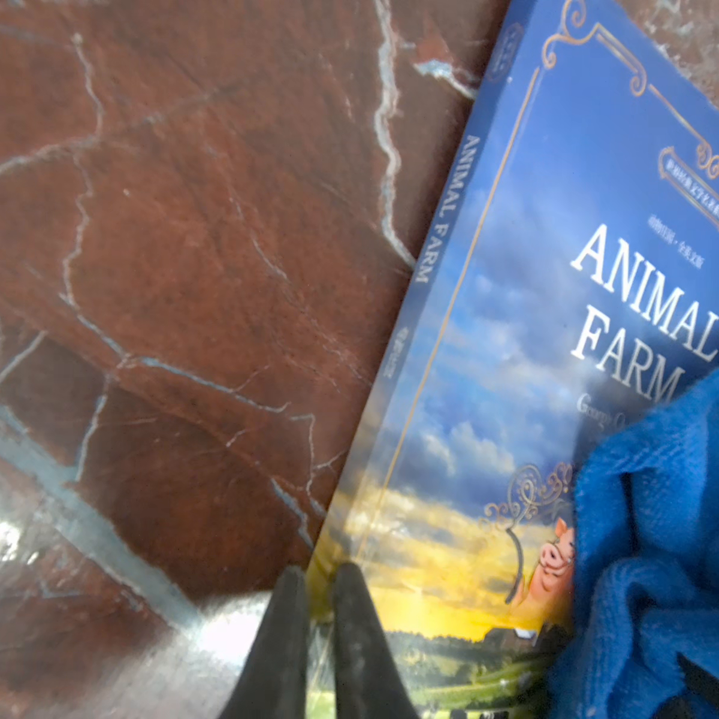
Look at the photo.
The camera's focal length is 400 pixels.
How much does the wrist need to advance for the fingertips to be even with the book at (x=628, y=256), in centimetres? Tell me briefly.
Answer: To be level with the book at (x=628, y=256), the gripper must still advance 5.2 centimetres.
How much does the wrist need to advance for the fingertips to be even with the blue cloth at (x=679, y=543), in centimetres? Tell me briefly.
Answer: To be level with the blue cloth at (x=679, y=543), the gripper must still advance 1.4 centimetres.
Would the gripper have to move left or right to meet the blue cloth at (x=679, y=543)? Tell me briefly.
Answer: The blue cloth at (x=679, y=543) lies to the gripper's right.
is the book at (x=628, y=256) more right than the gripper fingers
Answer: Yes.
